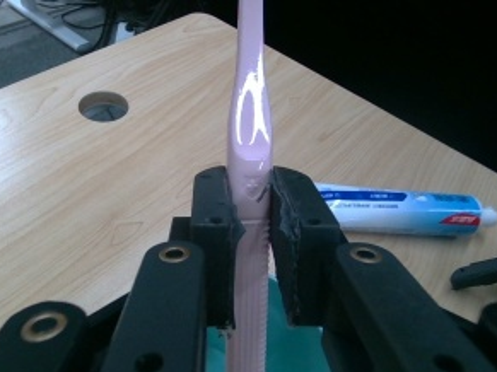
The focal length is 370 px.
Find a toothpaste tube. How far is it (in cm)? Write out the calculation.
Position in the image: (373, 209)
Endpoints: (405, 233), (408, 192)
Span in the image = sqrt((408 - 405)^2 + (233 - 192)^2) = 41 px
Physical span: about 3.5 cm
Distance from the camera = focal length * physical span / span in the image = 370 * 3.5 / 41 = 31.6 cm
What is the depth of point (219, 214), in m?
0.085
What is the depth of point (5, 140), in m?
0.322
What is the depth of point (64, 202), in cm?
29.4
